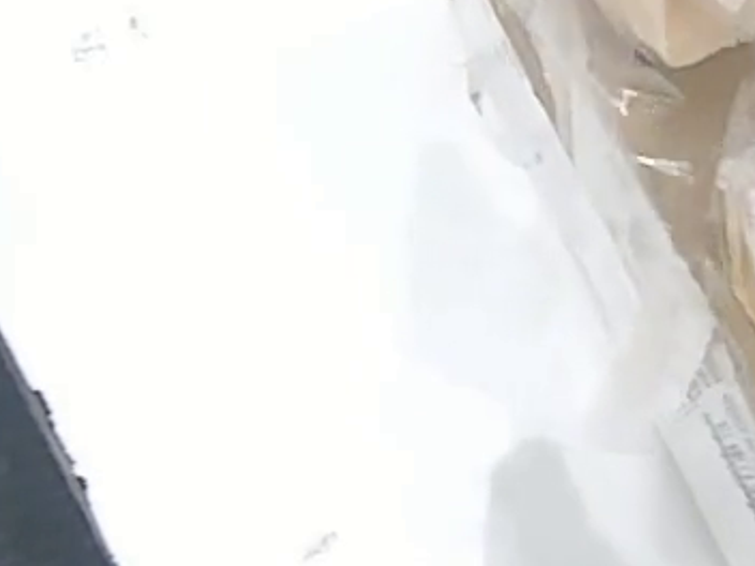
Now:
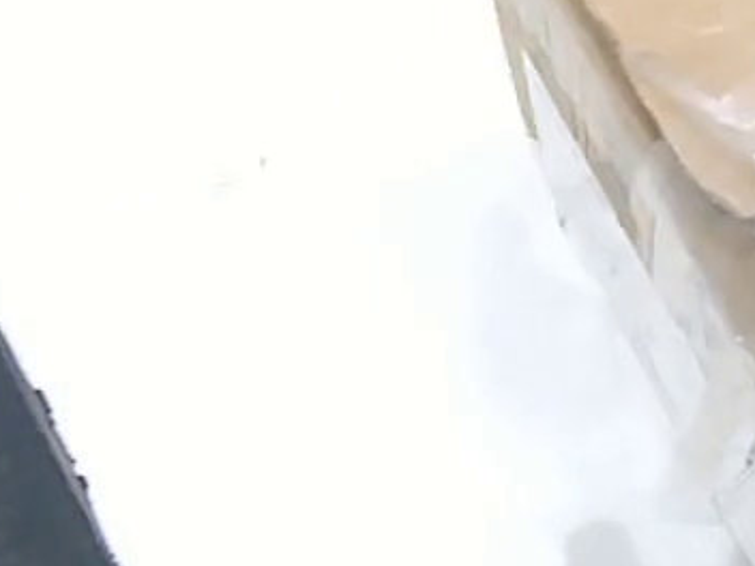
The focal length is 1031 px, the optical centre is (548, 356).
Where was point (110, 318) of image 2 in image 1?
out of view
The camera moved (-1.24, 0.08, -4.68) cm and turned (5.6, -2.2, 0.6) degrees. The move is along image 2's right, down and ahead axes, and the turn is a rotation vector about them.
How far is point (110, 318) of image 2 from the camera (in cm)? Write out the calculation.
Same point in image 1: out of view, so can't triangulate
Depth ≈ 36.2 cm
